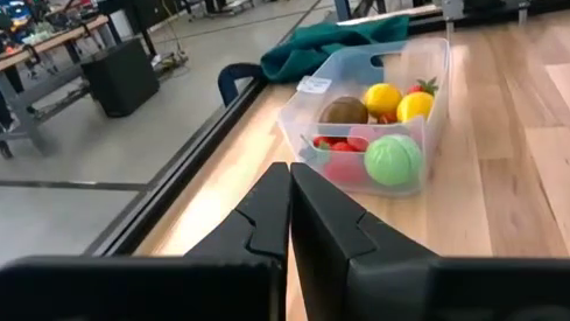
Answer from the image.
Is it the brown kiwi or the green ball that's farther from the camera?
In this photo, of the brown kiwi and the green ball, the more distant one is the brown kiwi.
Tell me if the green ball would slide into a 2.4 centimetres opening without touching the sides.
no
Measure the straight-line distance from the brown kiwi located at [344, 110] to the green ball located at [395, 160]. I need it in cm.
The brown kiwi and the green ball sit about 11.5 centimetres from each other.
